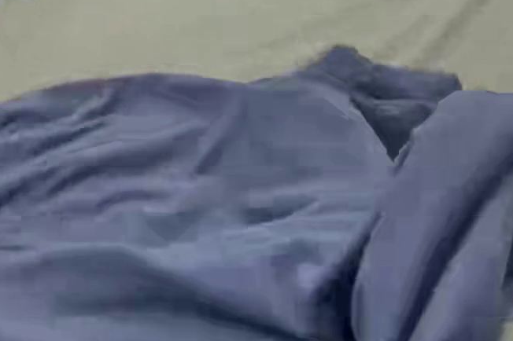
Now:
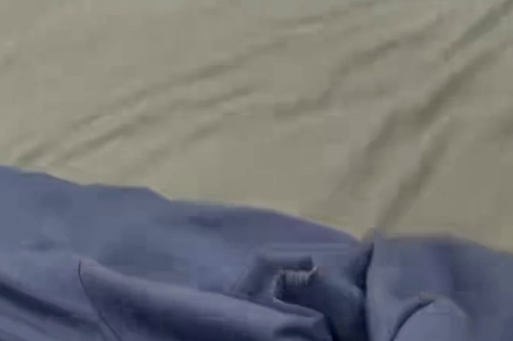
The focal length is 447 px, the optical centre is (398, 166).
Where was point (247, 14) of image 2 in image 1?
[213, 43]
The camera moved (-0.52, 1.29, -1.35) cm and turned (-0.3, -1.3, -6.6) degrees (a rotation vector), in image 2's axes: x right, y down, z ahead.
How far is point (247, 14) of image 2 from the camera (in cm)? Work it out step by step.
Same point in image 1: (213, 43)
Lens distortion: too large to triangulate
Depth ≈ 47.7 cm
